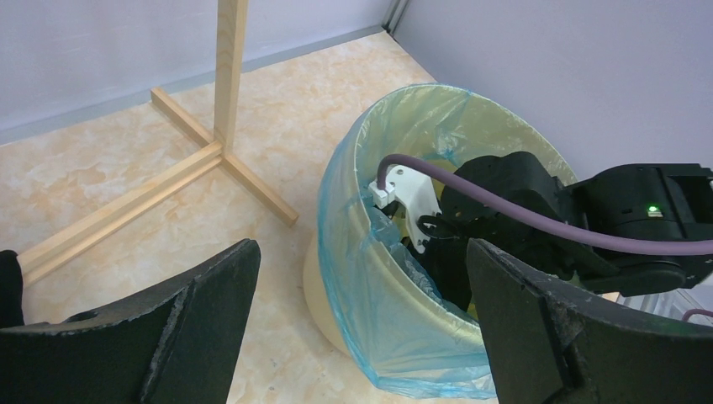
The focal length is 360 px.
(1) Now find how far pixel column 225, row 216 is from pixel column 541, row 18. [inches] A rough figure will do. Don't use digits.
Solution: twenty-five inches
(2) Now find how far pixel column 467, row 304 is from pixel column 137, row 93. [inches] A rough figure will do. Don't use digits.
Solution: twenty-one inches
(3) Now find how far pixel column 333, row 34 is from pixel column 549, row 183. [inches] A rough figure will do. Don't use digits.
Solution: twenty-five inches
